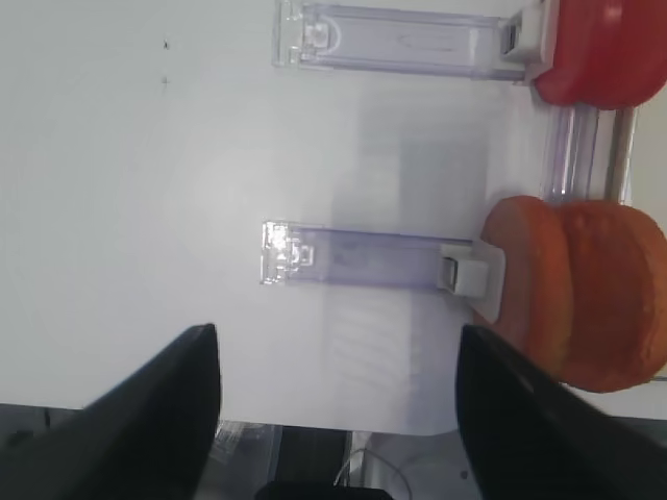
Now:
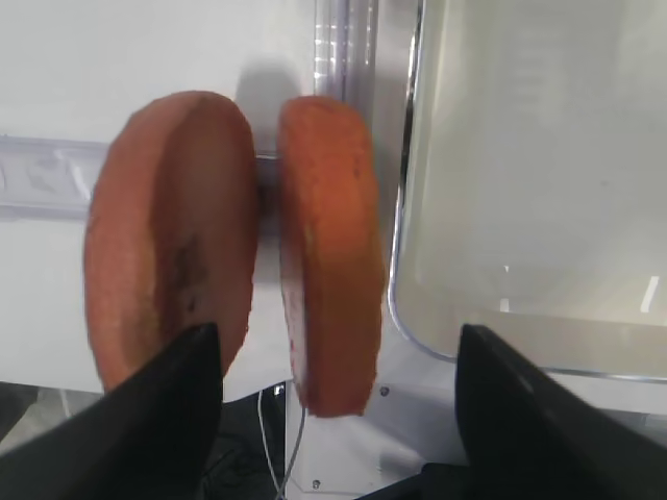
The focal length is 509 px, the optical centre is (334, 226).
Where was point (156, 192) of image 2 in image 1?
[566, 240]
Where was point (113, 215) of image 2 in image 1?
[552, 250]
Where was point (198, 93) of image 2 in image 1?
[530, 196]
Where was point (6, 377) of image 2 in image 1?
[269, 418]
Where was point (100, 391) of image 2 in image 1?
[346, 427]
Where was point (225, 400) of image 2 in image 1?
[446, 431]
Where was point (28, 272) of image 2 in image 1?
[315, 326]
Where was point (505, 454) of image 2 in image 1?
on the gripper
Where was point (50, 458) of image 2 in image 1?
on the gripper
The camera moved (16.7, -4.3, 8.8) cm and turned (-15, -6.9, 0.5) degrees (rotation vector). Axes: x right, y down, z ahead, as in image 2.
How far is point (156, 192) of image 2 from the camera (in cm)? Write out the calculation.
In image 1: (566, 240)
Lens distortion: small
With the camera's turn undone = (566, 240) rotated by (15, 6.9, -0.5) degrees = (653, 98)
Shift in x = 653 - 156 = 497 px
Pixels from centre = 653 - 334 = 319 px
Depth = (focal length · move right - pixels from centre · move ahead) / shift = (509 · 16.7 - 319 · 8.8) / 497 = (8500.3 - 2807.2) / 497 = 5693.1 / 497 = 11.5 cm
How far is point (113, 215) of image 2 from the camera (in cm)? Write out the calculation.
In image 1: (552, 250)
Lens distortion: small
With the camera's turn undone = (552, 250) rotated by (15, 6.9, -0.5) degrees = (635, 110)
Shift in x = 635 - 113 = 522 px
Pixels from centre = 635 - 334 = 301 px
Depth = (focal length · move right - pixels from centre · move ahead) / shift = (509 · 16.7 - 301 · 8.8) / 522 = (8500.3 - 2648.8) / 522 = 5851.5 / 522 = 11.2 cm
